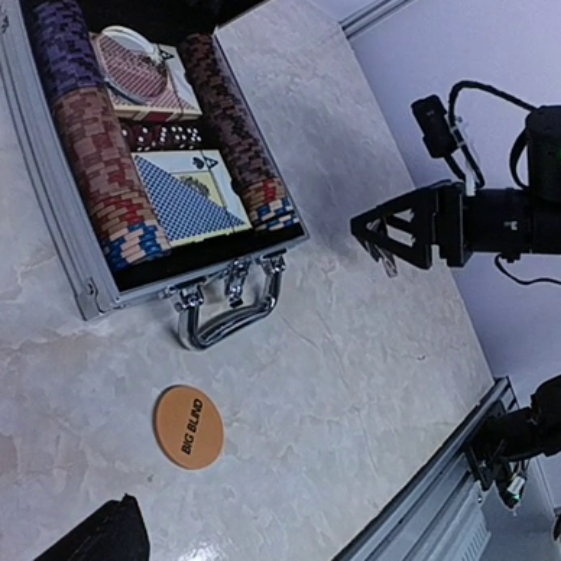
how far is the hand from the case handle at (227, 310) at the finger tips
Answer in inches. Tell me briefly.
Looks like 10.4 in.
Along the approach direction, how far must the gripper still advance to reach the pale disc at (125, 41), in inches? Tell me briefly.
Roughly 10.9 in.
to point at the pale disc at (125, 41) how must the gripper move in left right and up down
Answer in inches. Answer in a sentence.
Move 5.9 in to the left and 3.9 in up.
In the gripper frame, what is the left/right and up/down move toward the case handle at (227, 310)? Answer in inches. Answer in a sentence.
The in-plane displacement from the gripper axis to the case handle at (227, 310) amounts to 3.2 in to the left and 3.3 in down.
